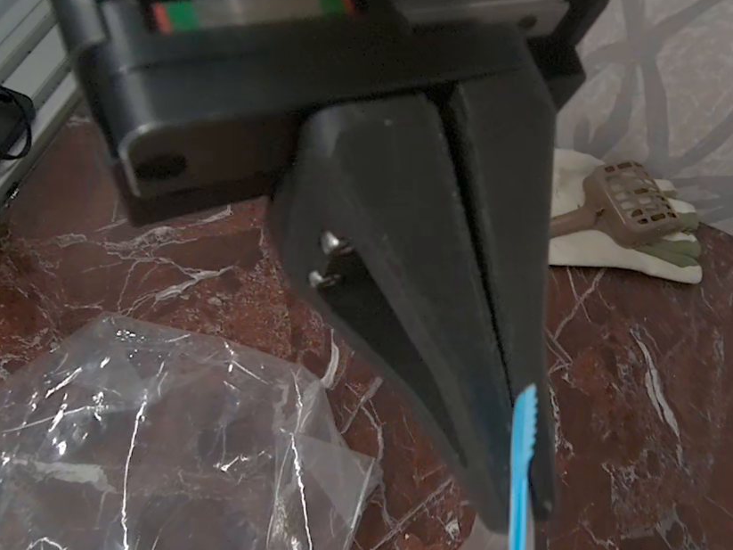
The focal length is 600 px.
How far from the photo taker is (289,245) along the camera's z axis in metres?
0.140

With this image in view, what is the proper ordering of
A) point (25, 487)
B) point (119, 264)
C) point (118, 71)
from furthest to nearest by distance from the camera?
point (119, 264) → point (25, 487) → point (118, 71)

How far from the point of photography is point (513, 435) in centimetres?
10.5

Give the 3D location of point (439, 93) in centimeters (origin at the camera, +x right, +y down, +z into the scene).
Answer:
(1.4, -3.0, 10.7)

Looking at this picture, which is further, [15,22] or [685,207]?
[685,207]

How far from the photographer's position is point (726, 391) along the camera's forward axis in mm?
508

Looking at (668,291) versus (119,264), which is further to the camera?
(668,291)

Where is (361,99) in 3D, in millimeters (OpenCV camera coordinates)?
(0, -27, 103)

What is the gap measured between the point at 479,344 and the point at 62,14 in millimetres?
77

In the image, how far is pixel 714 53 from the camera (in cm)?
53.0

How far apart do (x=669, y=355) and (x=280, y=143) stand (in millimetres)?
515

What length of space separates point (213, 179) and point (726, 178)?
2.249 ft

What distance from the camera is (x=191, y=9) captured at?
10.0 centimetres

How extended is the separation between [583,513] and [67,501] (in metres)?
0.334

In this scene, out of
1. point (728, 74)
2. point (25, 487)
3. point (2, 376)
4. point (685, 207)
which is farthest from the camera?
point (685, 207)

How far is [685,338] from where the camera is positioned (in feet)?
1.743

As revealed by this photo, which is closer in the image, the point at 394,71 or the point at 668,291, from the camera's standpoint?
the point at 394,71

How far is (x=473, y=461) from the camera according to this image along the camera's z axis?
0.113 m

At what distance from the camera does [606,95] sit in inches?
23.74

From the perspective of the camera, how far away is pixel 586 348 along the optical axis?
1.650 feet

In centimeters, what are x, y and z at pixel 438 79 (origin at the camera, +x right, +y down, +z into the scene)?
(1.3, -3.1, 10.5)

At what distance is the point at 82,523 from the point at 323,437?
0.138 meters

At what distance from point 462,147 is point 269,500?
341 millimetres
